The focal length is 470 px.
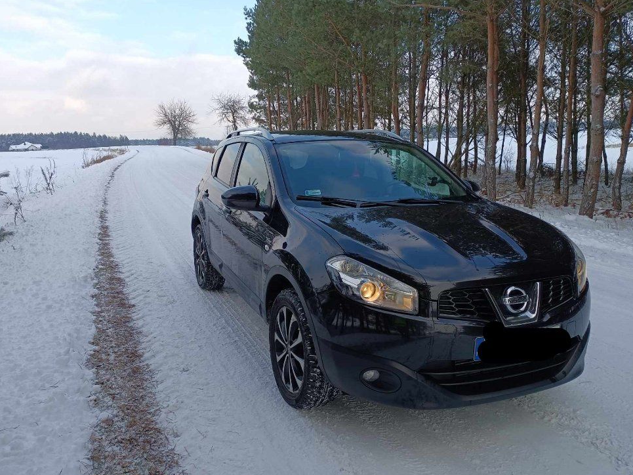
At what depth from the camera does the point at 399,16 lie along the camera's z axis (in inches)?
664

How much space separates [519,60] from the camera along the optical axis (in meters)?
20.0

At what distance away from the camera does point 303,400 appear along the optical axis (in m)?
2.98

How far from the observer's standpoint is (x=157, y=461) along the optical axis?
2.63 meters

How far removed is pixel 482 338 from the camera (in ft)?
8.01

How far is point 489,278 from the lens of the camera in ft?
8.21

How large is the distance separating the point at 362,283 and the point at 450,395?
0.75 metres

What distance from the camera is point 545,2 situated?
13.3 meters

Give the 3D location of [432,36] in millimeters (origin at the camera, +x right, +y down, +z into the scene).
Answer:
(3818, -6613, 15790)

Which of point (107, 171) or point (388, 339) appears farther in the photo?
point (107, 171)

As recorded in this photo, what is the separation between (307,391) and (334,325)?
0.58 meters

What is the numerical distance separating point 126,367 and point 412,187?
8.92ft

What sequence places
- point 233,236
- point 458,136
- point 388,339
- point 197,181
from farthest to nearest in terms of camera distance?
point 458,136
point 197,181
point 233,236
point 388,339

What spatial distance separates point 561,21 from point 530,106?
768cm

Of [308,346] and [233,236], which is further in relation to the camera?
[233,236]

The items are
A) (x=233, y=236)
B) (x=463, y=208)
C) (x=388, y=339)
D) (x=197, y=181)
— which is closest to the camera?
(x=388, y=339)

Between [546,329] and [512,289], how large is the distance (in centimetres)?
31

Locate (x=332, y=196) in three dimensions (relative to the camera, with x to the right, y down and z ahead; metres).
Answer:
(0.12, -0.31, 3.65)

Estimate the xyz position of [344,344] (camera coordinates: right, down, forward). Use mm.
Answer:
(154, 588, 2588)

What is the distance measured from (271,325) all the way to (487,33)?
47.3 feet

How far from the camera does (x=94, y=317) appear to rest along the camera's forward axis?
4735mm

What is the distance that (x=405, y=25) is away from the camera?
617 inches
